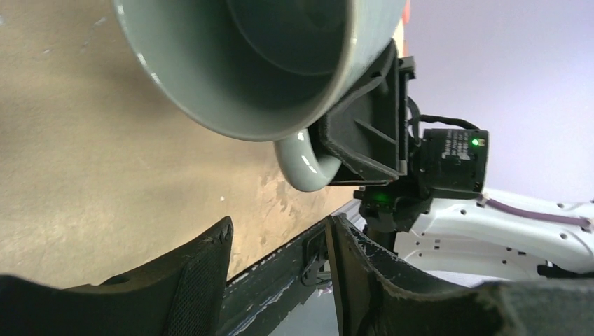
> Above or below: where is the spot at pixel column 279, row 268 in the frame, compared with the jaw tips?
The spot at pixel column 279, row 268 appears below the jaw tips in the frame.
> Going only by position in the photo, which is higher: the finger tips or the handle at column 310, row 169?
In the photo, the handle at column 310, row 169 appears higher than the finger tips.
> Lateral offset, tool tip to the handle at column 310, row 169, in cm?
Maybe 1.2 cm to the right.
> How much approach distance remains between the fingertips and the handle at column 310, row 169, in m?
The handle at column 310, row 169 is 0.009 m ahead.
